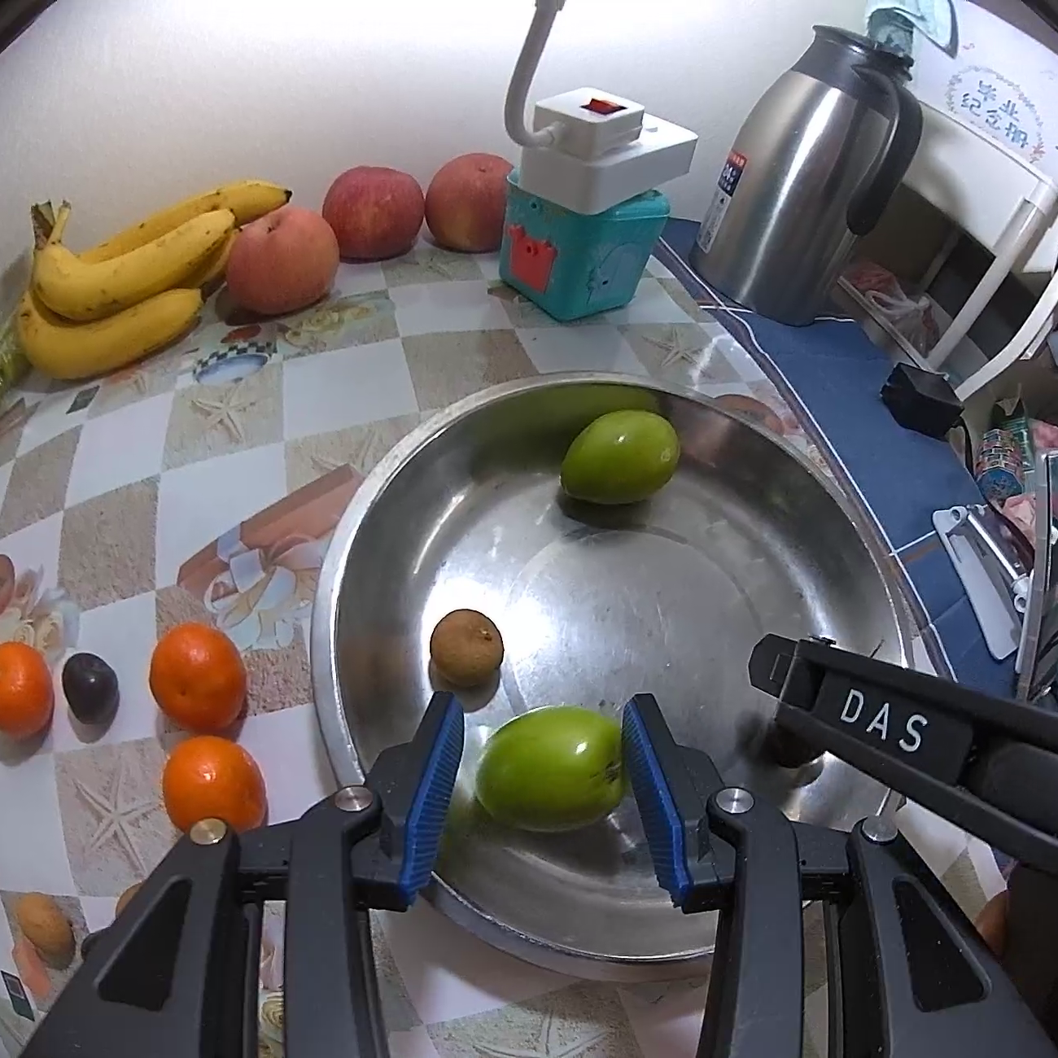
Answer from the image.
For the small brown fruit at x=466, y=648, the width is 2.4 cm.
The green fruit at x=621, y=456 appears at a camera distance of 19.2 cm.
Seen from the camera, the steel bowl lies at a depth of 20.0 cm.
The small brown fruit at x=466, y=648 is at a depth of 15.6 cm.
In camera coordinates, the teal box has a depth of 22.9 cm.
